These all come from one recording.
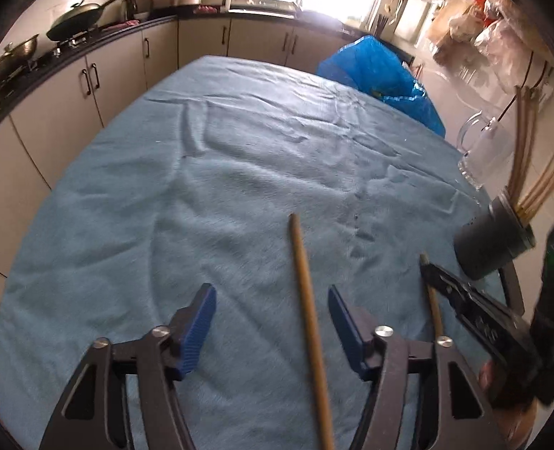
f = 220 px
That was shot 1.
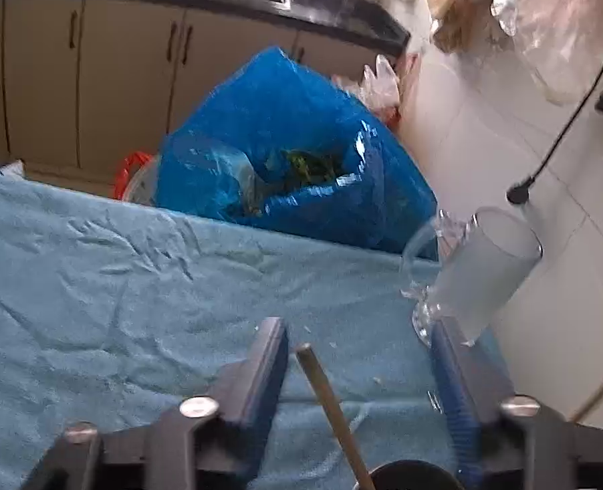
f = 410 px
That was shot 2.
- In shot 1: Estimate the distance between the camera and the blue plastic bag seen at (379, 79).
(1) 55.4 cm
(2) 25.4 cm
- (1) 55.4 cm
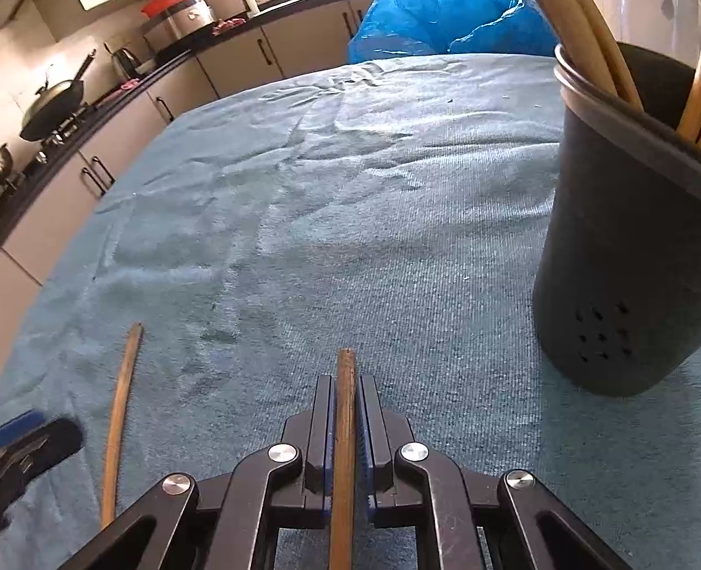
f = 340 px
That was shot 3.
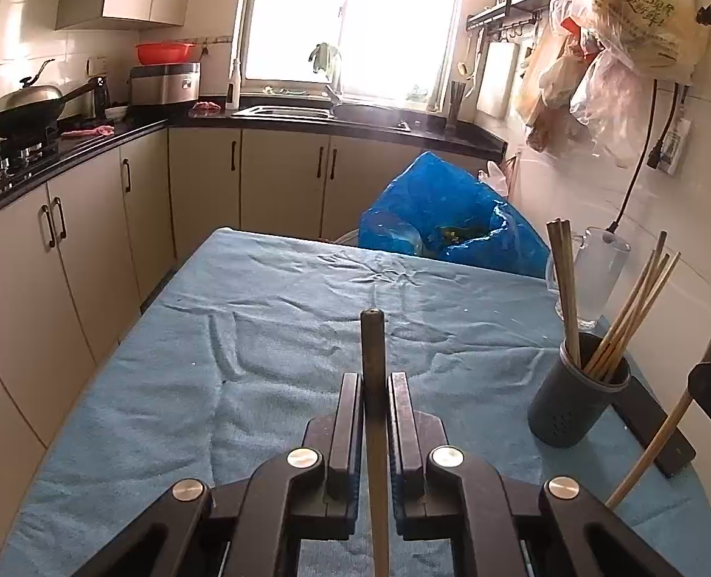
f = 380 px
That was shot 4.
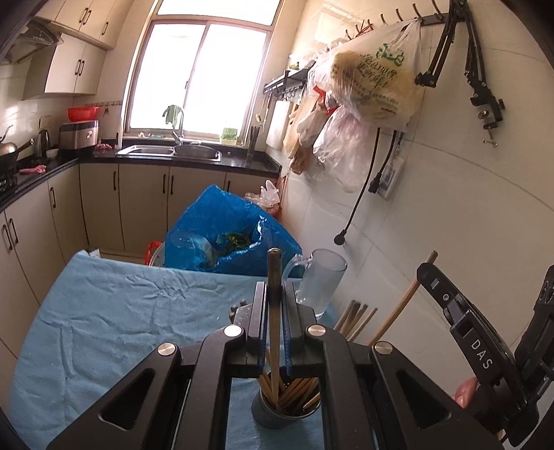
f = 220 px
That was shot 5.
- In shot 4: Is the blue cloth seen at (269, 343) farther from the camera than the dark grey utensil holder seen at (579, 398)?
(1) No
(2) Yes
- (2) Yes
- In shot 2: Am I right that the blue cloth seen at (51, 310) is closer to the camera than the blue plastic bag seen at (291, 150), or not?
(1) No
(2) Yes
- (2) Yes
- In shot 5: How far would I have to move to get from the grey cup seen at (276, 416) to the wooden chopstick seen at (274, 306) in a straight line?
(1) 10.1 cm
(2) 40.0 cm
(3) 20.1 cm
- (3) 20.1 cm
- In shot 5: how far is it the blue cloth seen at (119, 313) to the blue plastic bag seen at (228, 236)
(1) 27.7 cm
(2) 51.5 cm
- (2) 51.5 cm
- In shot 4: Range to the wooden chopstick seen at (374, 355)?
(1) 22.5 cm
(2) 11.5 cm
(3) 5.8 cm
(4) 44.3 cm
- (2) 11.5 cm
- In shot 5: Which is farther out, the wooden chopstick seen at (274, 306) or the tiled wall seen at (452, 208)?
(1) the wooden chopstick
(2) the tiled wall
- (2) the tiled wall
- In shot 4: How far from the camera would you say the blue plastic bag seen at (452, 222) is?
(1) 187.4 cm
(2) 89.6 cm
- (2) 89.6 cm
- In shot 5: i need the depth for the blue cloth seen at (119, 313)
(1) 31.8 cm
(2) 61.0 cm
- (1) 31.8 cm
